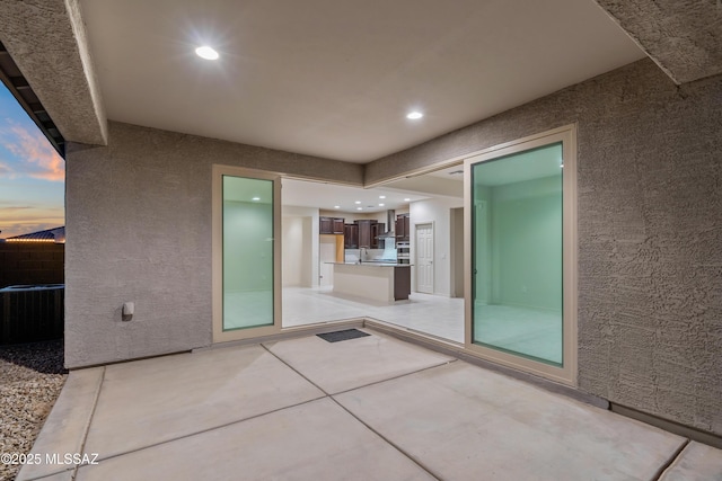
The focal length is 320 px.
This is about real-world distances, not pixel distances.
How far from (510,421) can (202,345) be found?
11.3 feet

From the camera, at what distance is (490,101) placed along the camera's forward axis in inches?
121

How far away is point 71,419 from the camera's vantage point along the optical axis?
2.37m

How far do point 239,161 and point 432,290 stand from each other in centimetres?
625

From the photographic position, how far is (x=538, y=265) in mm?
3145

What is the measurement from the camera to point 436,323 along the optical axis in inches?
204

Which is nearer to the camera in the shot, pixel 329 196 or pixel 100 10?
pixel 100 10

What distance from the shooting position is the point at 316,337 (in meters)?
4.64

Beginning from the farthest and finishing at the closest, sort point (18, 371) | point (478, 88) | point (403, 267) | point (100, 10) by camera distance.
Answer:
point (403, 267) > point (18, 371) > point (478, 88) > point (100, 10)

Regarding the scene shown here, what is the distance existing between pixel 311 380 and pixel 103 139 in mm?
3184

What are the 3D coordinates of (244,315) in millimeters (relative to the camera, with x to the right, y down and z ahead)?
(-1568, 1015, 4336)

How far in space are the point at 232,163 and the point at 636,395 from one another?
4667mm

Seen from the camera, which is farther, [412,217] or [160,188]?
[412,217]

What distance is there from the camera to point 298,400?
8.68 ft

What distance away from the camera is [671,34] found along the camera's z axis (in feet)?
5.30

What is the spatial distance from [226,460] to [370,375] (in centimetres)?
157

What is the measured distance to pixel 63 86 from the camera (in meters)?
2.08

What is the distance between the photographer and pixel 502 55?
230cm

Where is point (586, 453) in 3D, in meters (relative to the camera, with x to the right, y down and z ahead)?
(1.36, 1.29, 1.95)

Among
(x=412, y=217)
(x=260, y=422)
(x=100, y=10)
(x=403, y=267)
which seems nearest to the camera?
(x=100, y=10)

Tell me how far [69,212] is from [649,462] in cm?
512

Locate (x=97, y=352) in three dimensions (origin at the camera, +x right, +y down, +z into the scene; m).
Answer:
(-2.80, 1.19, 3.43)

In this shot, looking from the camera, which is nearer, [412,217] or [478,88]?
[478,88]
